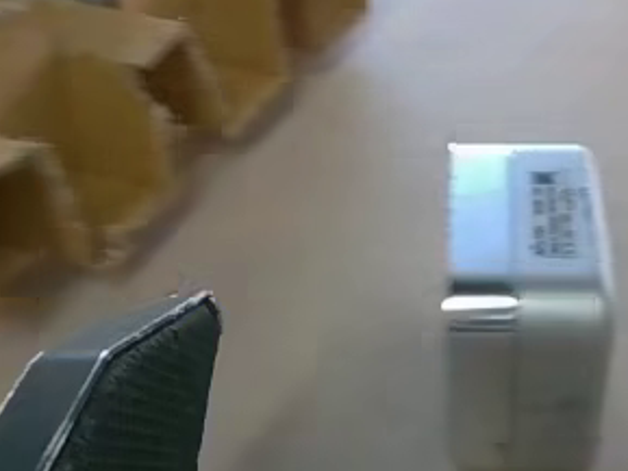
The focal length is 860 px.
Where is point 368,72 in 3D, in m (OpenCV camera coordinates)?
(0.014, -0.041, 0.217)

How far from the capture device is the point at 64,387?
0.074m

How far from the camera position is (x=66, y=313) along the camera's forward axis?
0.534ft

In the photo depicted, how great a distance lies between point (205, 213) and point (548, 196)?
8.1 cm

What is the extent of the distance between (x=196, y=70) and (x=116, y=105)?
0.72 inches

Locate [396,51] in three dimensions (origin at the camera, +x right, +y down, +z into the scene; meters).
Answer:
(0.022, -0.048, 0.224)

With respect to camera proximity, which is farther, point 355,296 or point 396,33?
point 396,33

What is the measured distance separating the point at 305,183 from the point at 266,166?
1.2 cm

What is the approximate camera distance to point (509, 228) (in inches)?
4.61

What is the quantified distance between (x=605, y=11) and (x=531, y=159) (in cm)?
12.1

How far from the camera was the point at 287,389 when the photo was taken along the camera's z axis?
142 millimetres

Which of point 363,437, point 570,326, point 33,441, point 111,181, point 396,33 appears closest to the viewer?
point 33,441

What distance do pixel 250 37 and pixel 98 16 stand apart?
3.3 centimetres

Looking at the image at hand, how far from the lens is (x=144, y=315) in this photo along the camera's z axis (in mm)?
91

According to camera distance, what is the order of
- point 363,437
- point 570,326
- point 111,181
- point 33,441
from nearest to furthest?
point 33,441 < point 570,326 < point 363,437 < point 111,181

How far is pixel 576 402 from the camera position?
0.371 feet

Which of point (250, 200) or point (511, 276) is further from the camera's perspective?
point (250, 200)

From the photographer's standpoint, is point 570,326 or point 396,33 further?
point 396,33

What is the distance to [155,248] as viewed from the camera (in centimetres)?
17.4

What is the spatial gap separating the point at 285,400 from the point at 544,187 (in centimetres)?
5.4

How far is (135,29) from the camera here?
0.176 meters

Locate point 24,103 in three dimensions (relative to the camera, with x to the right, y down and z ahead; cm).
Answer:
(-5.2, -2.4, 16.8)

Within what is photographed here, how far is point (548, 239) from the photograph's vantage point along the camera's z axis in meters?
0.115
